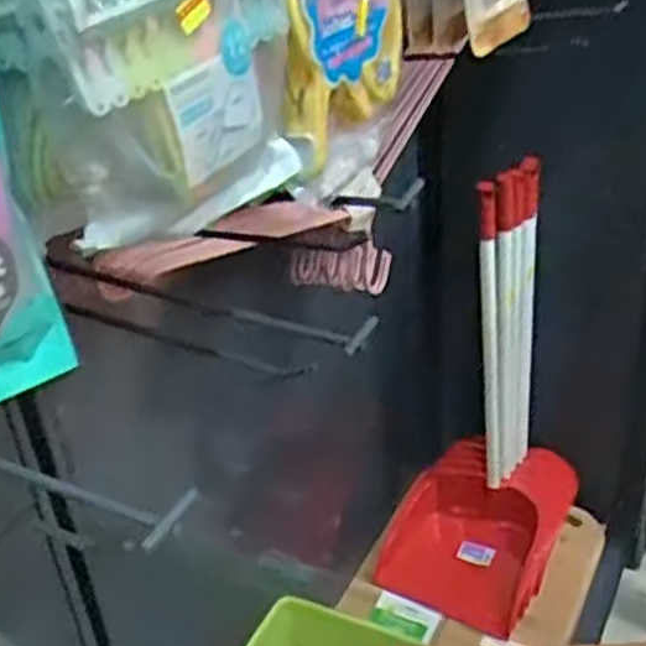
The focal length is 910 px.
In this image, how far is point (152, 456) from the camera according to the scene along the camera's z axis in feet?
5.162

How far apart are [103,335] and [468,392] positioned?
0.688 m

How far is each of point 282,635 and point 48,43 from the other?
3.849ft

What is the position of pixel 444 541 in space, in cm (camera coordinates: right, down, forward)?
(23.4, 42.1, 177.1)

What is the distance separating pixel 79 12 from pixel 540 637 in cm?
149.7

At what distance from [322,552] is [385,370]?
0.386 meters

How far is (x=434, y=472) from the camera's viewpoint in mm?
1762

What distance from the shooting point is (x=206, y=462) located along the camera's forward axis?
1615 millimetres

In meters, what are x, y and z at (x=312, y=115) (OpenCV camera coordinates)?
(-0.006, -0.120, 0.530)

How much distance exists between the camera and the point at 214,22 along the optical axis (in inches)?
16.57

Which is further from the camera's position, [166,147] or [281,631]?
[281,631]

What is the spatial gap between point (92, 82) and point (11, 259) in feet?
0.273

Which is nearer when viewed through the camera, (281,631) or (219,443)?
(281,631)

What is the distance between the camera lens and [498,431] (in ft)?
5.759

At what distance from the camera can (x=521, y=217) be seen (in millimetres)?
1460

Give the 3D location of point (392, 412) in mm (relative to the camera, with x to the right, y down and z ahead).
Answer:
(128, 166, 1690)

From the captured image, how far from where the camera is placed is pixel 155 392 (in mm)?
1526

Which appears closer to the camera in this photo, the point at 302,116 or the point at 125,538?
the point at 302,116

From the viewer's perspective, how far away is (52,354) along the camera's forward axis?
42.4 centimetres

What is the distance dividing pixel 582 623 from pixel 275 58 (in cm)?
154.7

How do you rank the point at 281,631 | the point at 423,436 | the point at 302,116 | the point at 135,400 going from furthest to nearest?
the point at 423,436 > the point at 135,400 > the point at 281,631 > the point at 302,116

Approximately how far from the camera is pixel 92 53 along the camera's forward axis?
0.358 meters

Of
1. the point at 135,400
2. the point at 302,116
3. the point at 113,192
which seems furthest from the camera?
the point at 135,400
